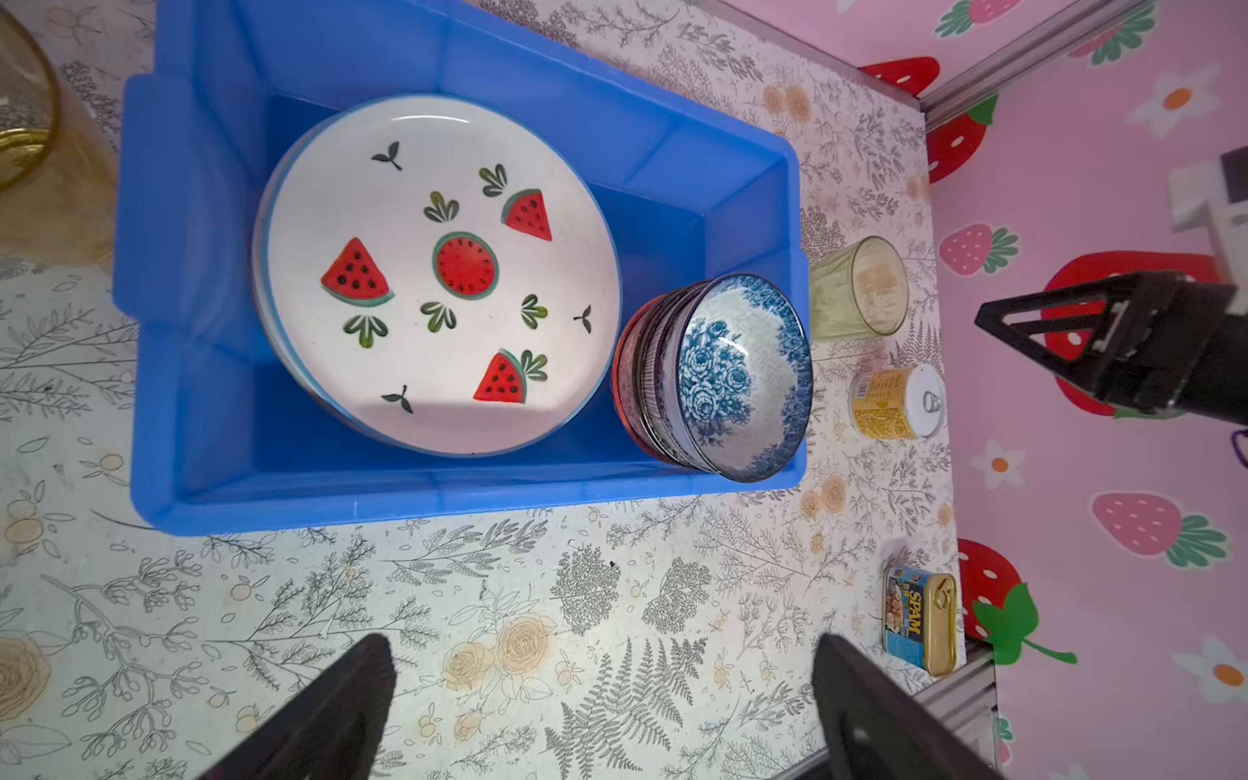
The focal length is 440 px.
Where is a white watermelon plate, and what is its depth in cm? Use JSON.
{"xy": [439, 277], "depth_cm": 27.3}
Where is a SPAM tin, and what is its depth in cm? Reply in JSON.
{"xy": [922, 621], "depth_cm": 47.4}
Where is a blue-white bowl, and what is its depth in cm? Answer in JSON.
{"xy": [736, 377], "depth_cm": 31.4}
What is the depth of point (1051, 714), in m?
0.564
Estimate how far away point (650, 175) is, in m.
0.351
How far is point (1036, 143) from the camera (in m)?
0.558
